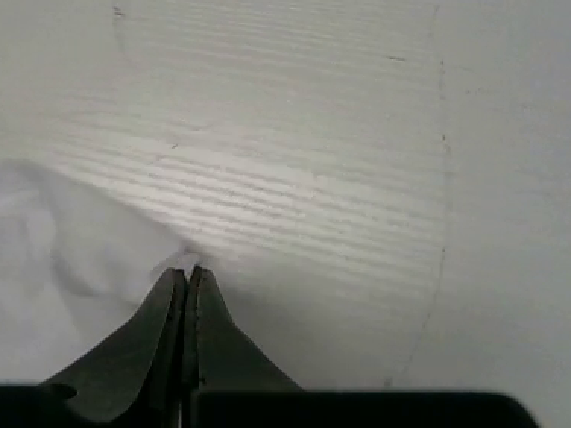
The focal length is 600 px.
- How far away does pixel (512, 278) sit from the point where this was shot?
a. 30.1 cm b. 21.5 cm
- b
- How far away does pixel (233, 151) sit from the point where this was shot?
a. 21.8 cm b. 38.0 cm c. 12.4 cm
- a
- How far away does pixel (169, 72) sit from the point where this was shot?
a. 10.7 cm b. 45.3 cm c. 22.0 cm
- c
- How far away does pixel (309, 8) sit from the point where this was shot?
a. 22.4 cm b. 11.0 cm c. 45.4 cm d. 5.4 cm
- a
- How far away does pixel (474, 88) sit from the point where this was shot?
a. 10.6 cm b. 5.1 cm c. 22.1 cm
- c
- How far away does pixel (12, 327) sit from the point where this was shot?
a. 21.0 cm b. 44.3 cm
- a
